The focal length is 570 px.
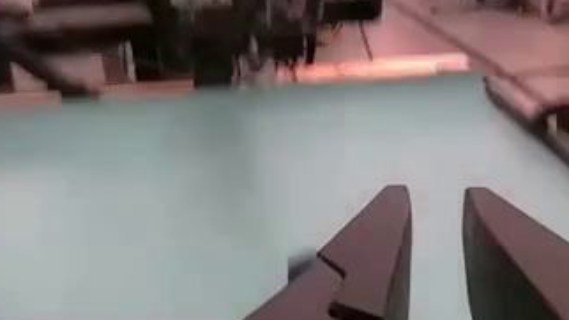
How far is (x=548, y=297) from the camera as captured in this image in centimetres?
6.1

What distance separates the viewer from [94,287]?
464mm

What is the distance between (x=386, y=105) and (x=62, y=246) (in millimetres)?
414

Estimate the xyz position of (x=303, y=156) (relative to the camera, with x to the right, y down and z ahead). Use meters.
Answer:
(0.023, -0.005, 0.632)

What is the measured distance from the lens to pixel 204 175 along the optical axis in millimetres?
609

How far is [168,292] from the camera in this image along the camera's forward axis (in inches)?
17.73

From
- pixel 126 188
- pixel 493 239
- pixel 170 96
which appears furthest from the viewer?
pixel 170 96

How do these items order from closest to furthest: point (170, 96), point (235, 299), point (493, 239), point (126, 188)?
point (493, 239), point (235, 299), point (126, 188), point (170, 96)

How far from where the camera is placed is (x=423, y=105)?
2.412 ft

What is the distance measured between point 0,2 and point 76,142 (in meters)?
0.524

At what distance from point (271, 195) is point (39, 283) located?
0.201 m

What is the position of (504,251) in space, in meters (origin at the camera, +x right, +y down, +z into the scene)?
(0.029, 0.012, 0.074)

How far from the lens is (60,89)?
2.674 feet

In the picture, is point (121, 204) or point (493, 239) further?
point (121, 204)

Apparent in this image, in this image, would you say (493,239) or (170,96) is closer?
(493,239)

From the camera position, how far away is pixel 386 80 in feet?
2.718

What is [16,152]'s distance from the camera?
2.299ft

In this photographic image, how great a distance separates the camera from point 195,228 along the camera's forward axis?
52.4cm

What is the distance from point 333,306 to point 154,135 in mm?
669

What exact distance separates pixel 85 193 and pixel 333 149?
0.830 feet

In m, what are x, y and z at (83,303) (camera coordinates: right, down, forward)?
(-0.140, 0.101, 0.449)

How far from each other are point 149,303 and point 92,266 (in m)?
0.075

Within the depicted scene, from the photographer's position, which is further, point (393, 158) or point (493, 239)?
point (393, 158)
